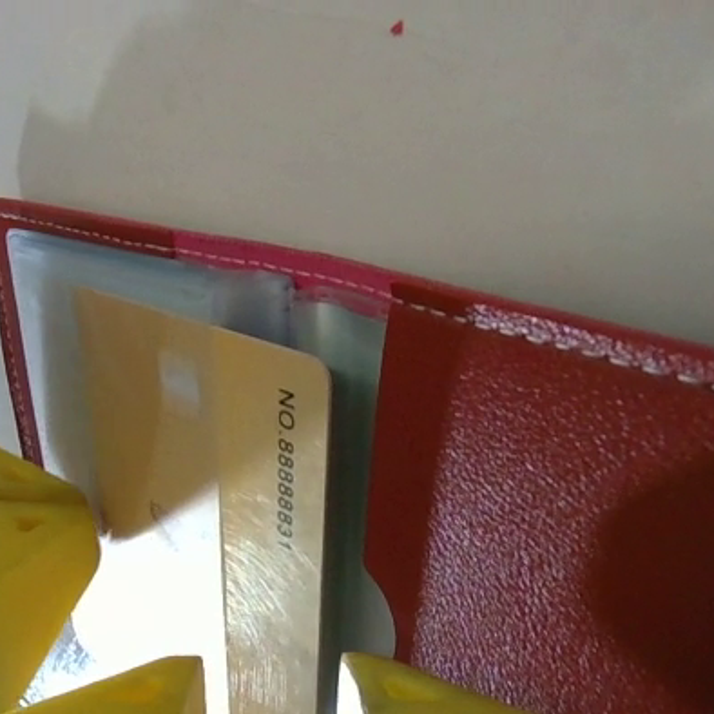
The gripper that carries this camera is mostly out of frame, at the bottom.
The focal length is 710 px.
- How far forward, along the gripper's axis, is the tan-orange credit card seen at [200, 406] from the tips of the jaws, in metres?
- 0.030 metres
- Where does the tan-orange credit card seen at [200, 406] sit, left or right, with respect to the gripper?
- left
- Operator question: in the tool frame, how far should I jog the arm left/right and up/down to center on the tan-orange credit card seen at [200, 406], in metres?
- left: 0.011 metres / up: 0.027 metres
